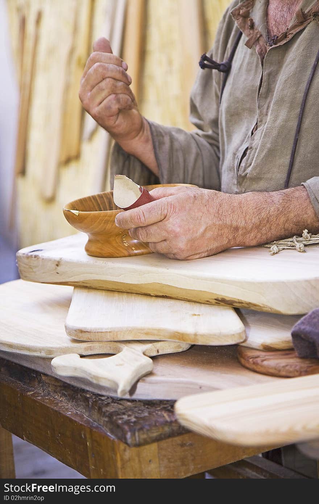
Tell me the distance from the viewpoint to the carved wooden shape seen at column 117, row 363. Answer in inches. Approximately 43.8in.
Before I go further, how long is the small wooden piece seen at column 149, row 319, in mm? Approximately 261mm.
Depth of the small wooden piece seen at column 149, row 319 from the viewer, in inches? Approximately 46.3in.
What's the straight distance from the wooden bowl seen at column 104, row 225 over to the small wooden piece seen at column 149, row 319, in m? Approximately 0.215m.
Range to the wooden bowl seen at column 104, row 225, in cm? Approximately 131.6cm.
